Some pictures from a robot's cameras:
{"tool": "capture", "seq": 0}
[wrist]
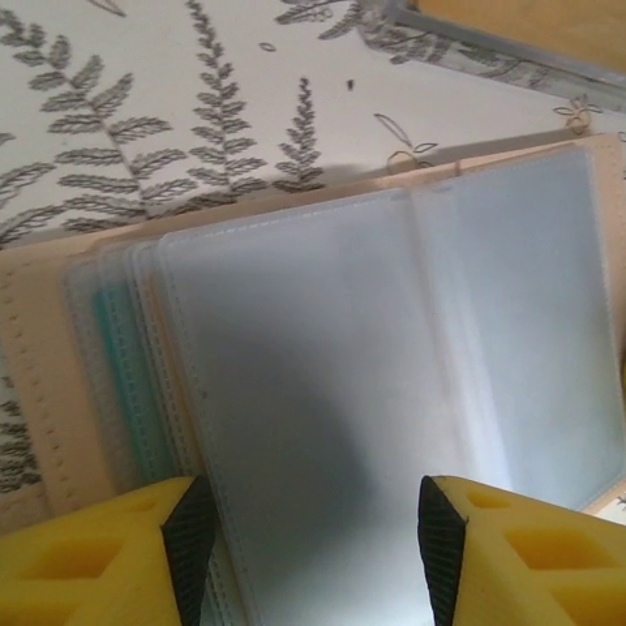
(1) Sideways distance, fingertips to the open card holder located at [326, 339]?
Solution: Right: 0.1 inches.
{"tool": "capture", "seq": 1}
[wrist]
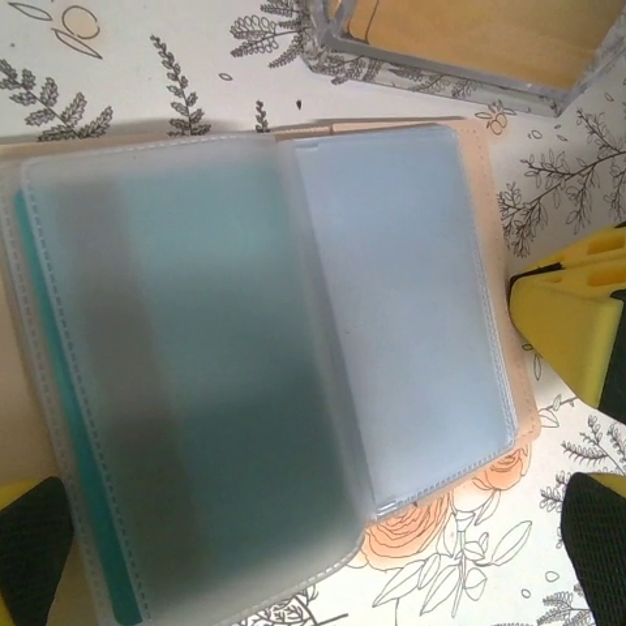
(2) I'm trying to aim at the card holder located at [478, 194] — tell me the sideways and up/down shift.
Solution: Right: 2.1 inches, up: 1.4 inches.
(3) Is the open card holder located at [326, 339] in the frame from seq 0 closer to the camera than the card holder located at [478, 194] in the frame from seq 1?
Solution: Yep.
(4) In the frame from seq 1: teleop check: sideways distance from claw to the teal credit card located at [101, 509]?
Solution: Left: 1.7 inches.
